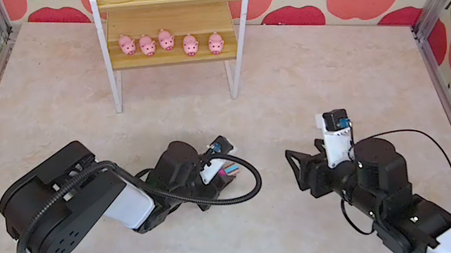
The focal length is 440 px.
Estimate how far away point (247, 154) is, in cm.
99.2
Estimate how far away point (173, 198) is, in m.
0.79
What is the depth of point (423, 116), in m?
1.05
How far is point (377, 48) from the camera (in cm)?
119.4
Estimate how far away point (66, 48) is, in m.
1.20
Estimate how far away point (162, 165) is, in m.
0.76
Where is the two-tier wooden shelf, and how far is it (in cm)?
(157, 5), 81.6 cm
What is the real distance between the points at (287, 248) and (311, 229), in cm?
6.6
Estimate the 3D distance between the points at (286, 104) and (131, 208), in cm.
55.0
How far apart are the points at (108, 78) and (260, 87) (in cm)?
38.7
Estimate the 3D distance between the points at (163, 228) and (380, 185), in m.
0.44
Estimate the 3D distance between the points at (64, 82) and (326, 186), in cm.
69.0
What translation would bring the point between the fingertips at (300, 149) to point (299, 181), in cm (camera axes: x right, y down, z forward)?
-2.1, 4.2, -7.0
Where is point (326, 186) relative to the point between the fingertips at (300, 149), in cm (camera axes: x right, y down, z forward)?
2.1, 4.6, -8.8
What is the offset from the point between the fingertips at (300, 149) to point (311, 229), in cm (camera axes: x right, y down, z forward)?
3.4, 17.0, 5.2
